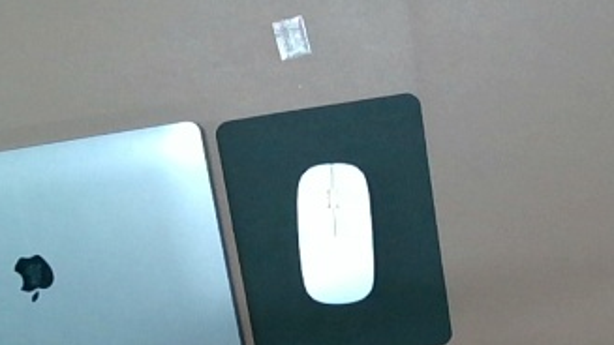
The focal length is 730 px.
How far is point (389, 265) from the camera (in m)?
0.595
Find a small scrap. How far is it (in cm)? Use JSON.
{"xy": [293, 38], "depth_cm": 56.5}
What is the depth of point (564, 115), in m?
0.576
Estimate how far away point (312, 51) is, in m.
0.567
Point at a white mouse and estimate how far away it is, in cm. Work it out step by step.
Pixel: (335, 233)
Edge pixels: (330, 163), (340, 303)
Size in the image = √((340 − 330)² + (303 − 163)²) = 140 px
Real size ≈ 11.2 cm
Depth = focal length × real size ÷ size in the image = 730 × 11.2 ÷ 140 = 58.4 cm
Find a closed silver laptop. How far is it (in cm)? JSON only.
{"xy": [40, 276], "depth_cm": 58.8}
